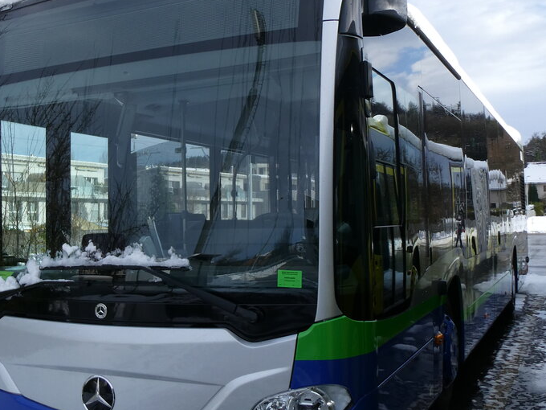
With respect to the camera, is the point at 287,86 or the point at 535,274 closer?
the point at 287,86

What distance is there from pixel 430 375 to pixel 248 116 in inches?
101

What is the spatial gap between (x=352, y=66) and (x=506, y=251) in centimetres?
777

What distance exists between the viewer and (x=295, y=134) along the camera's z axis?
343 centimetres

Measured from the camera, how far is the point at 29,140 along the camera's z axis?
4.02 meters

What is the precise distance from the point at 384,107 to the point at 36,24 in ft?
7.12

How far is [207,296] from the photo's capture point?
10.9ft

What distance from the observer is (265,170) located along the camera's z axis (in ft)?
11.3

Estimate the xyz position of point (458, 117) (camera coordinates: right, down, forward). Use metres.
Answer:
(1.80, -0.86, 7.06)

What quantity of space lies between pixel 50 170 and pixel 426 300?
2.67 metres

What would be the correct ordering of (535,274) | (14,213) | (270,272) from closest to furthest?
1. (270,272)
2. (14,213)
3. (535,274)

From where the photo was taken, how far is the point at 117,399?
3.49m

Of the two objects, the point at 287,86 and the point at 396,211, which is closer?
the point at 287,86

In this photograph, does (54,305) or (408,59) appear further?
(408,59)

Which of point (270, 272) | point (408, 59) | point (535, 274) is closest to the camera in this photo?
point (270, 272)

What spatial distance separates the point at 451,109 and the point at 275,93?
3619mm

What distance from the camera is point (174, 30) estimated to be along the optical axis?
3.77 metres

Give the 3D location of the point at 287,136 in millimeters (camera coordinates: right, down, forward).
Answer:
(70, -337, 3442)

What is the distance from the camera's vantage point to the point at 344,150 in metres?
3.45

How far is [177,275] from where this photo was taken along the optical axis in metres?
3.41

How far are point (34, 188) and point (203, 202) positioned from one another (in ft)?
3.72

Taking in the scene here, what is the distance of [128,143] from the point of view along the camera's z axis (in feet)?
12.1

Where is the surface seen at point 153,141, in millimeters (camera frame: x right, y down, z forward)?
(-637, -342, 3682)
